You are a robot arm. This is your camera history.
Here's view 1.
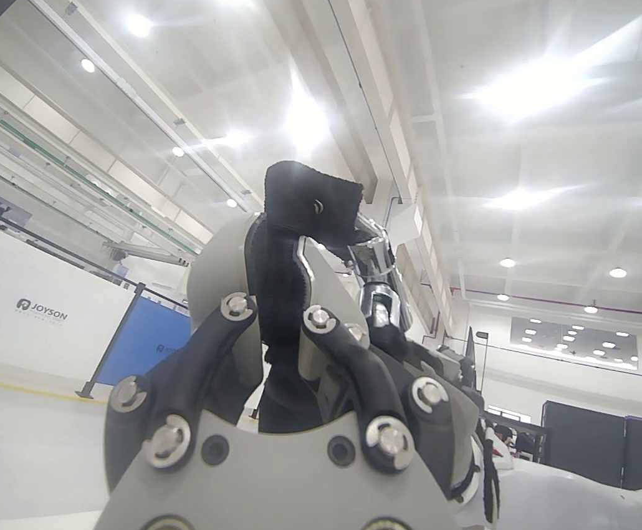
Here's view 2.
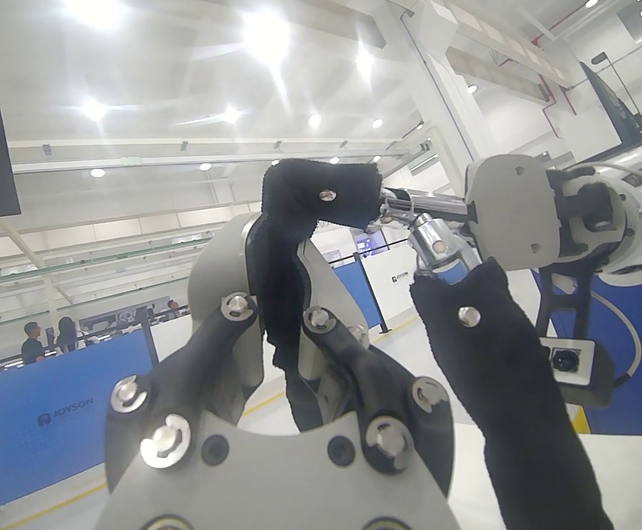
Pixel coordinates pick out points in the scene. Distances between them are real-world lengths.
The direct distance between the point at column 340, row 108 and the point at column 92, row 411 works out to 5.99 metres.
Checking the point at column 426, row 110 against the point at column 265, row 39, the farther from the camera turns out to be the point at column 426, row 110.
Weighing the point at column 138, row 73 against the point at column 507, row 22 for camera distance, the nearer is the point at column 138, row 73.
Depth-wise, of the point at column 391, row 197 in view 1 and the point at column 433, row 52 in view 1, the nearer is the point at column 433, row 52 in view 1.
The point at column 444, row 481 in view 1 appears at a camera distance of 0.07 metres.
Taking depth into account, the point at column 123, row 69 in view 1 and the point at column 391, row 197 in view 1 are 5.21 metres apart.
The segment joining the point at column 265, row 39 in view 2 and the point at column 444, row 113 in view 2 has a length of 3.54 metres.
